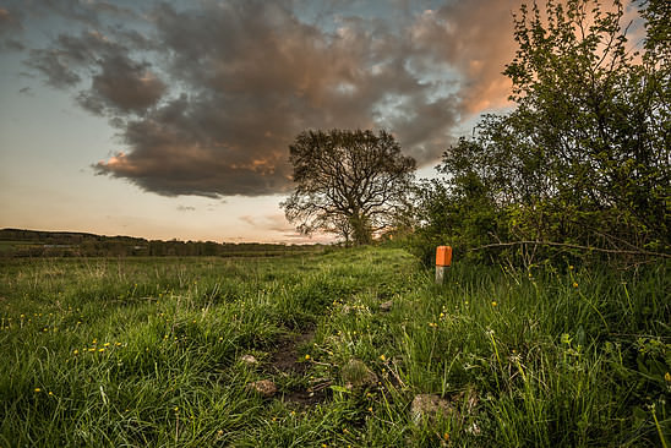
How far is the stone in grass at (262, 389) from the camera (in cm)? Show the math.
Endpoints: (248, 387), (276, 387)
Physical span ≈ 25.5 cm
Apparent span = 276 − 248 = 28 px
Focal length ≈ 310 px
Depth = focal length × physical span ÷ apparent span = 310 × 25.5 ÷ 28 = 282.3 cm
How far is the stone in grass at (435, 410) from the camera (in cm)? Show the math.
Endpoints: (410, 413), (451, 404)
Physical span ≈ 27.9 cm
Apparent span = √((451 − 410)² + (413 − 404)²) = 42 px
Depth = focal length × physical span ÷ apparent span = 310 × 27.9 ÷ 42 = 205.9 cm
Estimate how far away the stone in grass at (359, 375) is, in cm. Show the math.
Endpoints: (341, 377), (377, 377)
Physical span ≈ 31.7 cm
Apparent span = 377 − 341 = 36 px
Depth = focal length × physical span ÷ apparent span = 310 × 31.7 ÷ 36 = 273.0 cm
